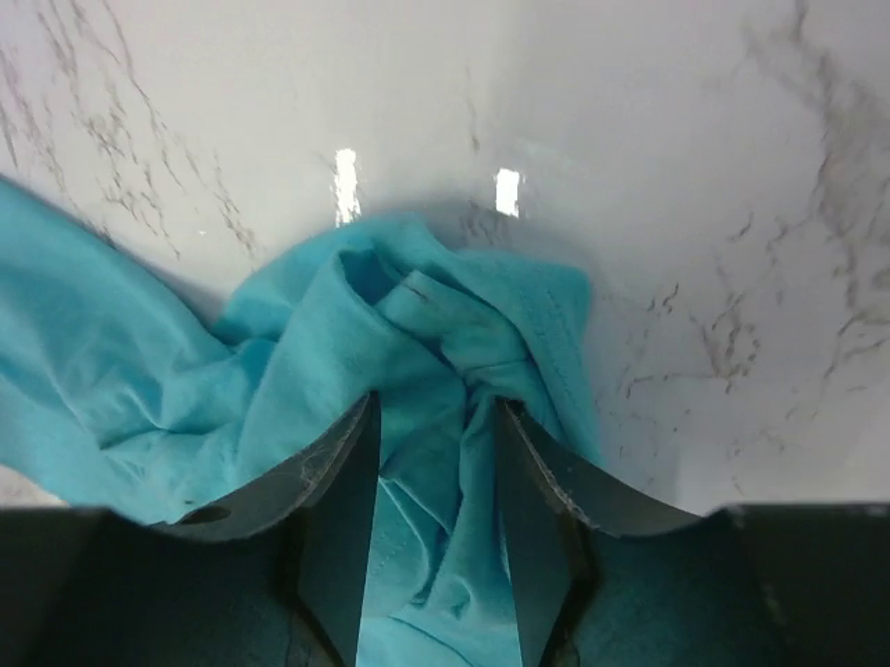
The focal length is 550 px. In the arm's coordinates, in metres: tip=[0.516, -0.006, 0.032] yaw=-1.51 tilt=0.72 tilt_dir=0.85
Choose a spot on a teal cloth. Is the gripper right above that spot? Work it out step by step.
Teal cloth: pixel (141, 413)
Going straight down, the gripper lands at: (435, 410)
Error right in the image ≈ -0.142 m
Error up in the image ≈ -0.040 m
Image right, in the arm's axes = (cos(yaw), sin(yaw)) = (cos(-1.51), sin(-1.51)) = (0.061, -0.998)
Image up, in the arm's axes = (-sin(yaw), cos(yaw)) = (0.998, 0.061)
Move = error right × image right + error up × image up = -0.142 × (0.061, -0.998) + (-0.040) × (0.998, 0.061) = (-0.049, 0.139) m
Goal = tip + move = (0.516, -0.006) + (-0.049, 0.139) = (0.467, 0.133) m
Length of the move = √((-0.049)² + 0.139²) = 0.147 m
Lined up (within 0.02 m)? 0.147 ≥ 0.02, so no
